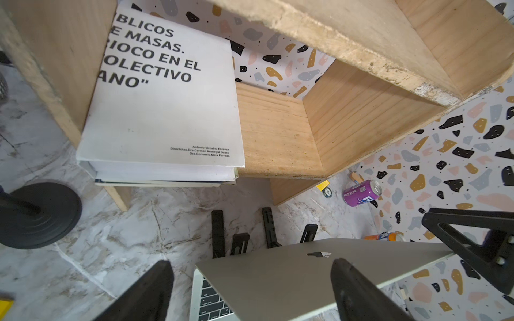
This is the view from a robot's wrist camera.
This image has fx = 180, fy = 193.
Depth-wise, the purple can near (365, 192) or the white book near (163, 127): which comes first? The white book
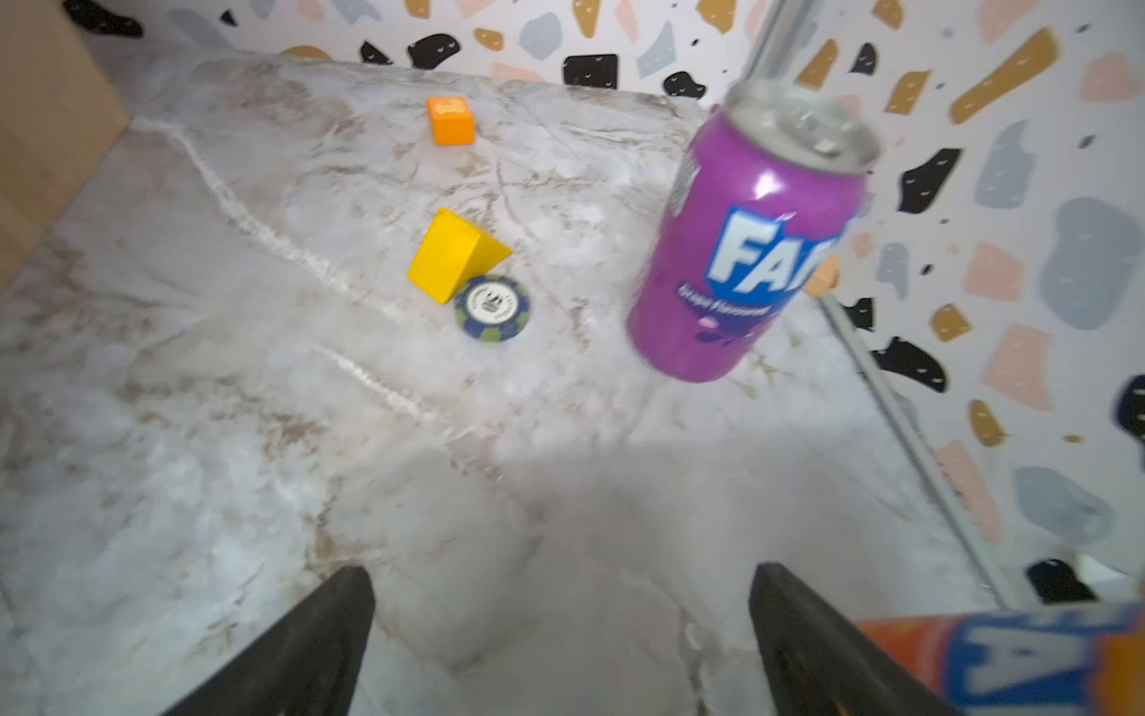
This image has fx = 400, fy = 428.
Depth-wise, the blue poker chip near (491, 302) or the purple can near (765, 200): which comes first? The purple can
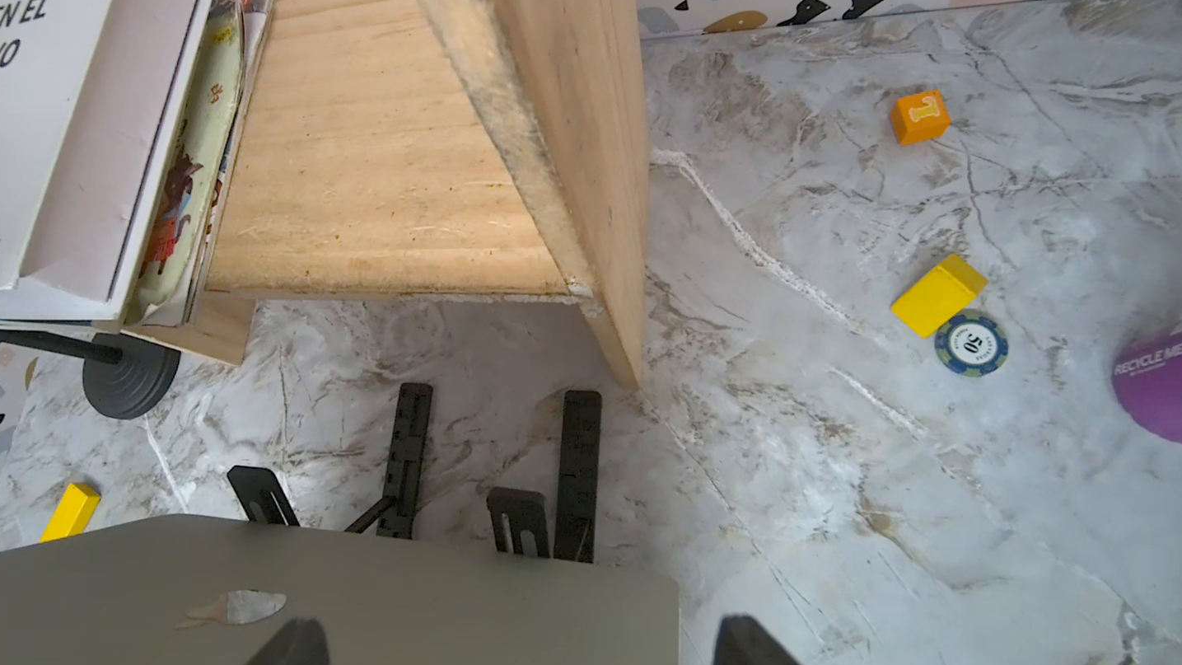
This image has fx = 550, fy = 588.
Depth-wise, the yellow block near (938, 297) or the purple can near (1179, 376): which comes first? The purple can
